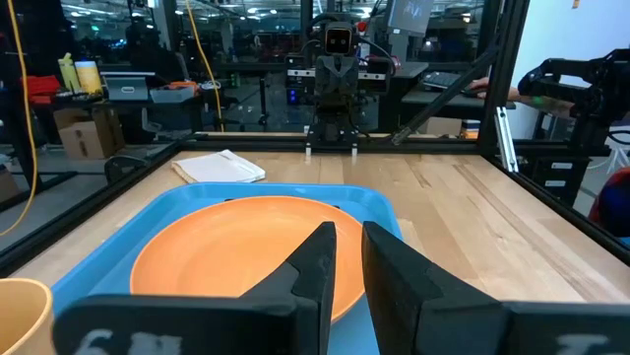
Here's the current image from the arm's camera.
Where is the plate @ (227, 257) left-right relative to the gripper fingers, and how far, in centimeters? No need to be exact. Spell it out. left: twelve centimetres
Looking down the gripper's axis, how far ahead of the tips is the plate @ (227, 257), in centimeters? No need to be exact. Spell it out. twenty-three centimetres
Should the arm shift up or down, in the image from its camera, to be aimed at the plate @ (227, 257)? down
